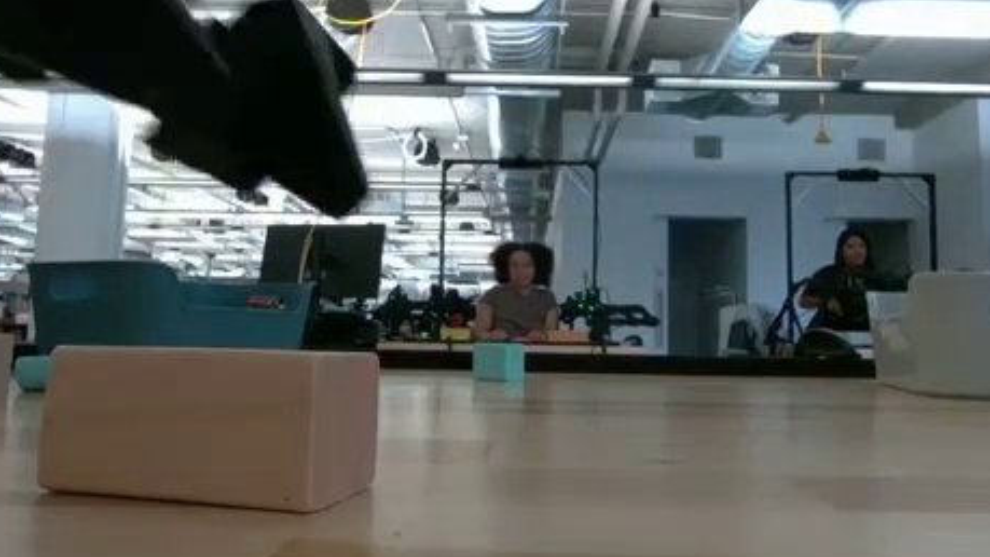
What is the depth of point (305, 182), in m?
0.17
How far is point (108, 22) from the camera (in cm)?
11.5
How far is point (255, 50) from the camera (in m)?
0.19
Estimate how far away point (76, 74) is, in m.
0.12
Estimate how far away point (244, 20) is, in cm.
20.0
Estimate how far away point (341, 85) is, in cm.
24.8
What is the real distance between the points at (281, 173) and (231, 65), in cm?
4.2
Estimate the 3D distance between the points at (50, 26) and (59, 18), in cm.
0.2
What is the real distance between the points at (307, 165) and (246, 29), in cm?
5.3
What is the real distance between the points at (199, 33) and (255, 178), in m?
0.06
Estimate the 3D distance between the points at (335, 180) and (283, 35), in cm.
5.3
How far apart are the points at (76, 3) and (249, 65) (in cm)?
7.5
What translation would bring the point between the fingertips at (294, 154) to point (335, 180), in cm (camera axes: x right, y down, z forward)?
0.1, 0.2, 2.6
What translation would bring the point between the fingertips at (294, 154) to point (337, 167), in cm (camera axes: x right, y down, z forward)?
0.2, -0.1, 2.7
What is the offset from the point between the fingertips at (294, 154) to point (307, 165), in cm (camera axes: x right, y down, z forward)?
-0.6, -0.2, 2.9
